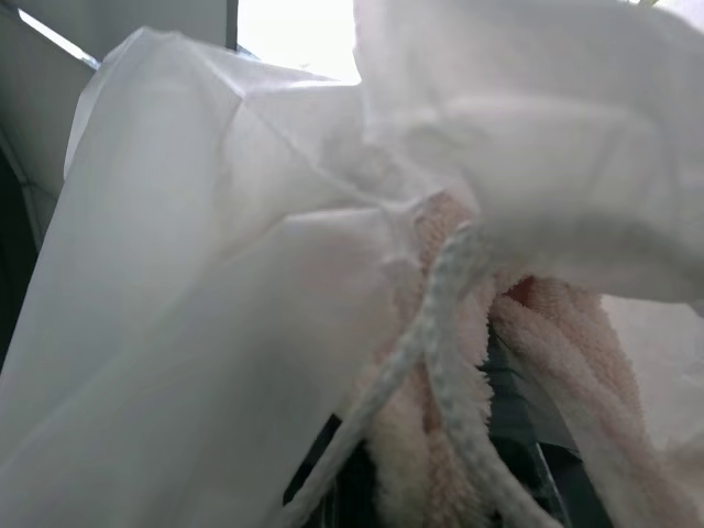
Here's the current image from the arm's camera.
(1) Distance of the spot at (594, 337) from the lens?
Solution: 8 centimetres
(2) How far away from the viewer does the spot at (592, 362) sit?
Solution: 8 centimetres
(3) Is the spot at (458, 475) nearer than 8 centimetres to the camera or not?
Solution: yep
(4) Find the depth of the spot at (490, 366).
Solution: 6 centimetres
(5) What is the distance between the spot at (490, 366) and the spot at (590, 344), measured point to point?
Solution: 3 centimetres
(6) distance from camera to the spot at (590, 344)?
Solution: 8 centimetres
